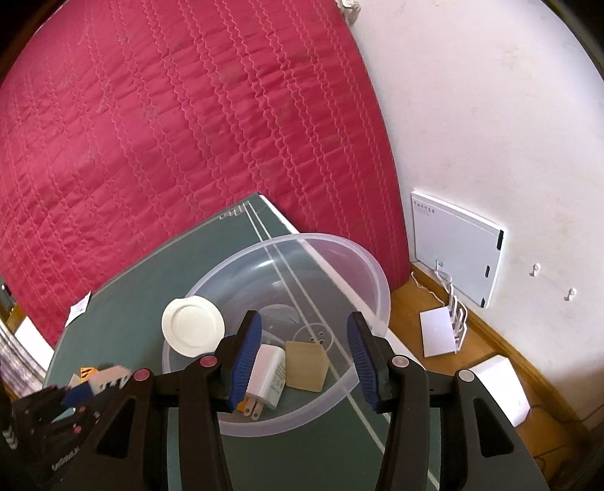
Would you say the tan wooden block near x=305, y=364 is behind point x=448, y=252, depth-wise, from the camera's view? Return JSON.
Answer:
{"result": false}
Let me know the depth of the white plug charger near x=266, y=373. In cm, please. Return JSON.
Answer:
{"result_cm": 14.8}
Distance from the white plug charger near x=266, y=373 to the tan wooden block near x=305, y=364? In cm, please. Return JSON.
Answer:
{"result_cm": 3.0}
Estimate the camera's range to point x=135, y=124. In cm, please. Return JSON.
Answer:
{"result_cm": 43.5}
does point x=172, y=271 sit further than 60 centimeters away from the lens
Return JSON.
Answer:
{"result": false}
